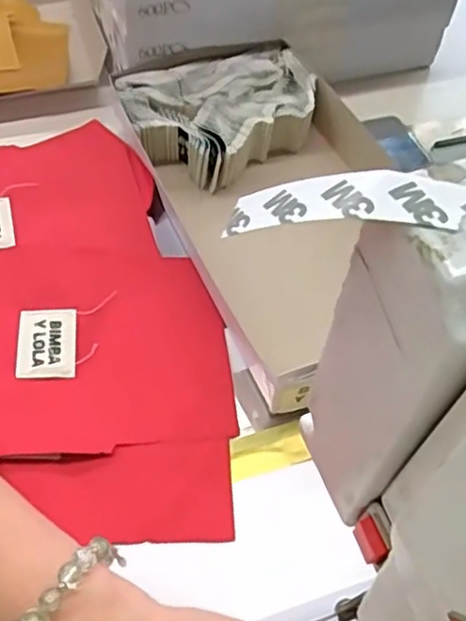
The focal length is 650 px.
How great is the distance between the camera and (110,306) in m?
0.43

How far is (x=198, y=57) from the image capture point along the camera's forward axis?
1.821ft

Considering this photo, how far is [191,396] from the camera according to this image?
39.0 cm

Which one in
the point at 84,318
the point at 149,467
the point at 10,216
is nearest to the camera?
the point at 149,467

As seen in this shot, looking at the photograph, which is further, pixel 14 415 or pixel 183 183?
pixel 183 183

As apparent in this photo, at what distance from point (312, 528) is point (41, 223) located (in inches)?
10.81

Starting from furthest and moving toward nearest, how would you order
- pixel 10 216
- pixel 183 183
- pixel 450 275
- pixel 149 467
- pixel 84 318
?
pixel 183 183 → pixel 10 216 → pixel 84 318 → pixel 149 467 → pixel 450 275

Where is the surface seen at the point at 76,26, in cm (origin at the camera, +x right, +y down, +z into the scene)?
(-16.8, -30.5, 68.8)

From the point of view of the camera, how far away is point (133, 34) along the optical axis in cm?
52.7

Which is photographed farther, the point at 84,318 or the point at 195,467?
the point at 84,318

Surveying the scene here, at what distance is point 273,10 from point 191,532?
0.42m

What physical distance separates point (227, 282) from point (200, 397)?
123 mm

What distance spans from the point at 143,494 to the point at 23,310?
0.14 m

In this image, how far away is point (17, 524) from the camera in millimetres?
270

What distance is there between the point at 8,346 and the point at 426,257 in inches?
12.21

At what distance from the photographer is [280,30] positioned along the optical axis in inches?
22.09

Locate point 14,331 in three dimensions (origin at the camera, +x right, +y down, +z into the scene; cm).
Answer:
(-13.7, 1.3, 39.8)

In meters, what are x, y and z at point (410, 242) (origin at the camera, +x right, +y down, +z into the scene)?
(0.039, -0.015, 0.145)

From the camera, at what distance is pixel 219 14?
1.755 ft

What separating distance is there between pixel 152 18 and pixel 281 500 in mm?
388

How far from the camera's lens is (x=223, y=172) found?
49.7 centimetres

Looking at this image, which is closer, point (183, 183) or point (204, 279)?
point (204, 279)

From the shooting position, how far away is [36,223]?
456mm
